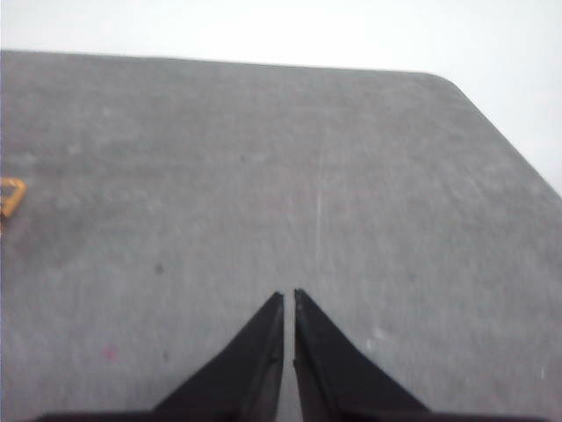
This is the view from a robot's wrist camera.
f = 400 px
Point (548, 391) or point (233, 222): which one is farther away from the camera? -> Point (233, 222)
Does point (365, 120) appear deeper in the image than point (487, 354)? -> Yes
Please tell me the depth of point (107, 15) as seen from the camera. -> ~616 millimetres
What's the depth to point (8, 362)? -> ~259 millimetres
What's the camera depth reading for point (539, 34)? -> ~687 millimetres
I need the actual distance from point (233, 222) to point (107, 15), not the on-screen one. -> ~451 millimetres
